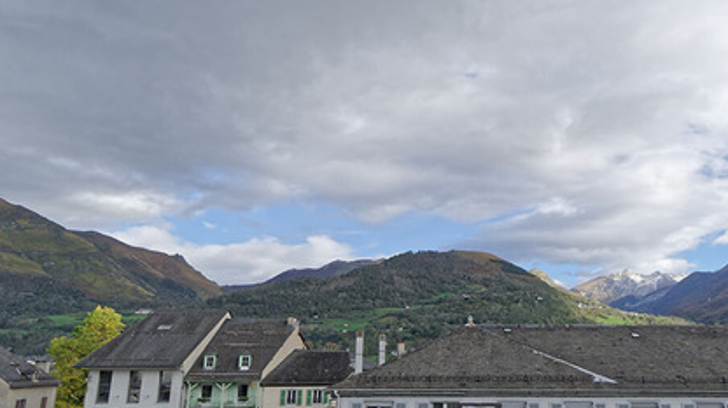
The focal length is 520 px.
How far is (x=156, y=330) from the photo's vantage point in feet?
171

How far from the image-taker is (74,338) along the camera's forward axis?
64.3m

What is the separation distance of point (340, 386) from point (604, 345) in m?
15.6

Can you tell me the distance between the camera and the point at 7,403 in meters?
58.3

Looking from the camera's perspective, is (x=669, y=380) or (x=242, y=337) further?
(x=242, y=337)

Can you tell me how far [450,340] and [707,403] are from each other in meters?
13.7

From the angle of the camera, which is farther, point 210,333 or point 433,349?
point 210,333

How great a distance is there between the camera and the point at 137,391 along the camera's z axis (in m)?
46.7

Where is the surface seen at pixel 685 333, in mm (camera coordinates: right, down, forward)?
(19999, 8103, 29448)

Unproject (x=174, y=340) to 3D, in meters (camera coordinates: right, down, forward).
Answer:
(-16.97, 12.88, 49.90)

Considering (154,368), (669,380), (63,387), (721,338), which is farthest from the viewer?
(63,387)

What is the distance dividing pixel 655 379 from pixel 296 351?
36.6 metres

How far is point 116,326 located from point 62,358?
6408 millimetres

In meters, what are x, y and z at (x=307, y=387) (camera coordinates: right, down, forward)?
(-4.96, 17.31, 48.34)

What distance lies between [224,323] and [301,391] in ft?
38.0

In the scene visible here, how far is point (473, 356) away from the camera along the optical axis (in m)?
27.7

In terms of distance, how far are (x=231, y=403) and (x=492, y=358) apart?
91.3 ft

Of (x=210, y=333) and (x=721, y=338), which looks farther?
(x=210, y=333)

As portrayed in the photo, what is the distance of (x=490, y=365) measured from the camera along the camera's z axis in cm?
2667

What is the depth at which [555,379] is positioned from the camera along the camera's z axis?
2495cm

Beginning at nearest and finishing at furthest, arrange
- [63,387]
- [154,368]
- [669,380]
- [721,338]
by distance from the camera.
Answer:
1. [669,380]
2. [721,338]
3. [154,368]
4. [63,387]

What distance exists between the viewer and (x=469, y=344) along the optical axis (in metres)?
29.0

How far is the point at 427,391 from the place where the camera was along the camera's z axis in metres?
25.3
